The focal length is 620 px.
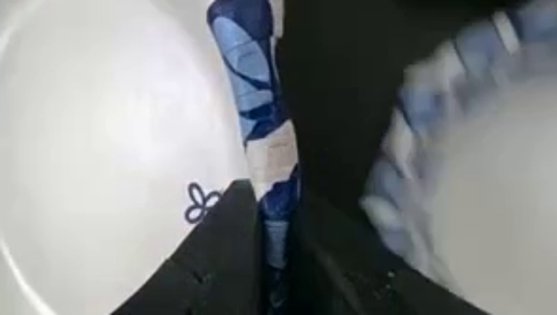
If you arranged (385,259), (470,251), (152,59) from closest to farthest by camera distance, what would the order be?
(385,259), (152,59), (470,251)

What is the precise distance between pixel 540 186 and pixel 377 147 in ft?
0.243

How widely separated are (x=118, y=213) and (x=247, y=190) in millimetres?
60

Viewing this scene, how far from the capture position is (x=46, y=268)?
161 millimetres

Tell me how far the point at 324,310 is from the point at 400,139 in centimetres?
20.0

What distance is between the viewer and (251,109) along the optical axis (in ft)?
0.299

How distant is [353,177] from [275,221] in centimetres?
22.5

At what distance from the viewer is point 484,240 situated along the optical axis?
0.973 ft

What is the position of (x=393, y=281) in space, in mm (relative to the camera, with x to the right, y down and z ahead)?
(13, 14, 72)

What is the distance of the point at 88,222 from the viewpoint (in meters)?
0.154

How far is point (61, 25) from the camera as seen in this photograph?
5.90 inches

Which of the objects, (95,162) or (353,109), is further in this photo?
(353,109)

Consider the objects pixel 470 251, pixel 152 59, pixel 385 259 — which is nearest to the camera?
pixel 385 259

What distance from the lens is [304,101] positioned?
1.042 feet

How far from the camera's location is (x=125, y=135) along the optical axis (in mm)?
146

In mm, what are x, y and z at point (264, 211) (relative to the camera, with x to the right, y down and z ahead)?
(-2, 8, 93)

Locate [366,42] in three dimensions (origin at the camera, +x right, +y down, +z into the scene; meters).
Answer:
(0.044, -0.059, 0.315)

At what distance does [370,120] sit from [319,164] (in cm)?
3.4

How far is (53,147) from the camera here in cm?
15.6

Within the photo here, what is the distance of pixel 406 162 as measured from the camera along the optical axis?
0.269m

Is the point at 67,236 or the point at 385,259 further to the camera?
the point at 67,236
